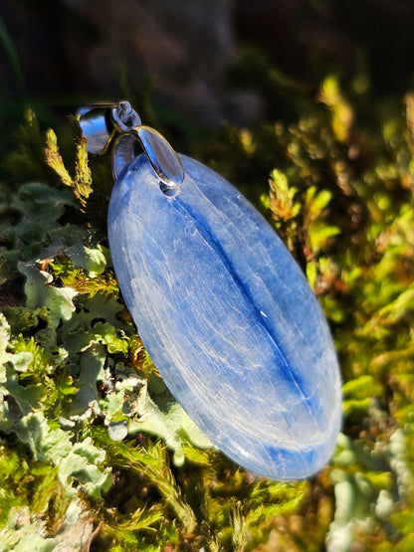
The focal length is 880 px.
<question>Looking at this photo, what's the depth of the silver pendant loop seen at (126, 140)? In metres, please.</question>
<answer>around 0.087 metres</answer>
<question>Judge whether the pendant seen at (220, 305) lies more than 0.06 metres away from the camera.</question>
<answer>yes</answer>
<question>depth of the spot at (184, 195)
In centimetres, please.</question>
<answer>around 8.5 centimetres</answer>
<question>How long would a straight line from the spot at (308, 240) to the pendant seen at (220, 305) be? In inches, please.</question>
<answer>around 1.0 inches</answer>
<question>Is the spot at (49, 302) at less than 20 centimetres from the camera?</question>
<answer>yes</answer>
